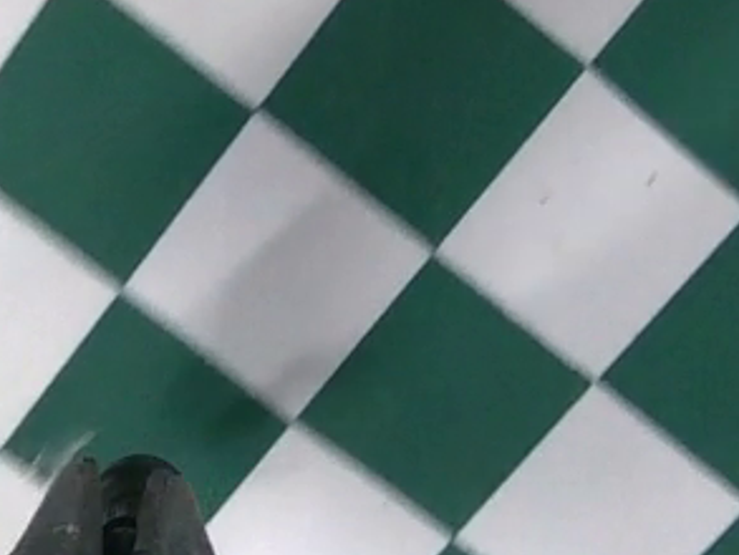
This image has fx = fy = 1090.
the surface at (129,417) to the surface at (306,69) straight line: 7 centimeters
the board at (200,84) distance from viewpoint: 18 centimeters
the surface at (177,23) depth value: 17 centimeters
dist the surface at (450,500) to the board at (200,84): 8 centimeters
the surface at (437,84) → the surface at (235,109) length: 3 centimeters
sensor-to-surface at (235,109) distance: 18 centimeters
the surface at (510,238) depth: 19 centimeters
the surface at (450,500) distance to camera: 20 centimeters
